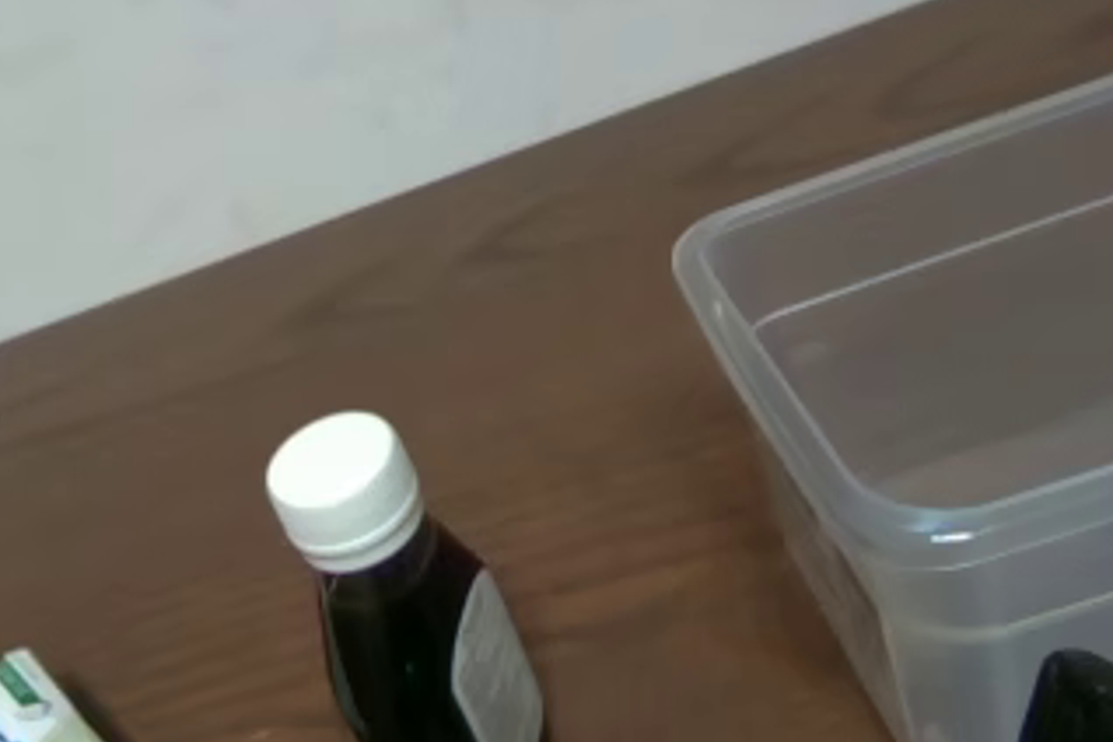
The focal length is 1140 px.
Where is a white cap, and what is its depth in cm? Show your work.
Position in the image: (344, 474)
Edges: (312, 423), (379, 558)
Size in the image = √((379 − 312)² + (558 − 423)²) = 151 px
Actual size ≈ 3.2 cm
Depth = focal length × actual size ÷ size in the image = 1140 × 3.2 ÷ 151 = 24.2 cm
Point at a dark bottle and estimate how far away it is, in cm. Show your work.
Position in the image: (435, 691)
Edges: (327, 667), (498, 595)
Size in the image = √((498 − 327)² + (667 − 595)²) = 186 px
Actual size ≈ 4.4 cm
Depth = focal length × actual size ÷ size in the image = 1140 × 4.4 ÷ 186 = 27.0 cm
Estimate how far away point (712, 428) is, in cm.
38.5
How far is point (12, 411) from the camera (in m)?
0.557
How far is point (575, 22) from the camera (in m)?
0.591
